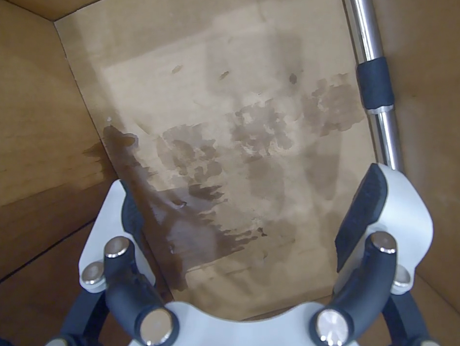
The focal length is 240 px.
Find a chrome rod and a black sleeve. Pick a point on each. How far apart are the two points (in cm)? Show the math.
Chrome rod: at (358, 11), depth ≈ 15.5 cm
Black sleeve: at (377, 85), depth ≈ 16.2 cm
Difference across the image ≈ 5.2 cm
Depth difference = 16.2 − 15.5 = 0.7 cm
Total distance = √(difference across the image² + depth difference²) = √(5.2² + 0.7²) = 5.2 cm
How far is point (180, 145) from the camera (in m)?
0.184
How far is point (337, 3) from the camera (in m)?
0.164
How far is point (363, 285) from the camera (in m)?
0.065
